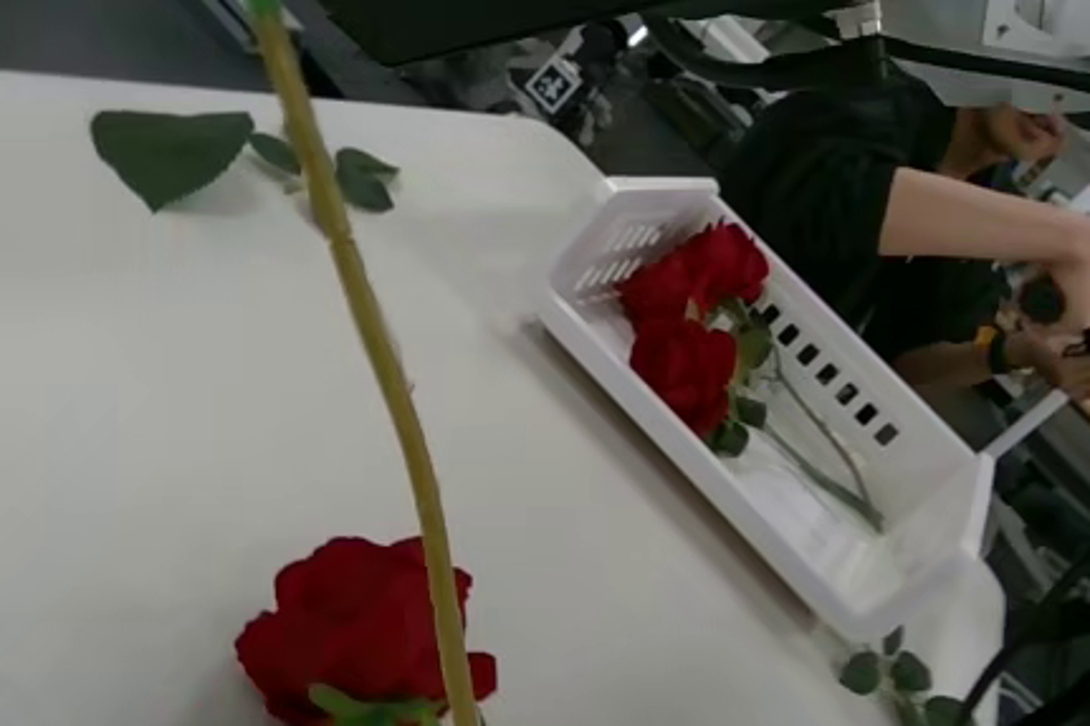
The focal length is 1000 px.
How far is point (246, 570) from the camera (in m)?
0.41
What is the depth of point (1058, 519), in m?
3.73
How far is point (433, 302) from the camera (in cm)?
67.7
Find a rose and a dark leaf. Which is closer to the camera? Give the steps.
Rose: at (694, 370), depth: about 72.2 cm
Dark leaf: at (163, 163), depth: about 56.5 cm
Comparison: 56.5 < 72.2
Answer: dark leaf
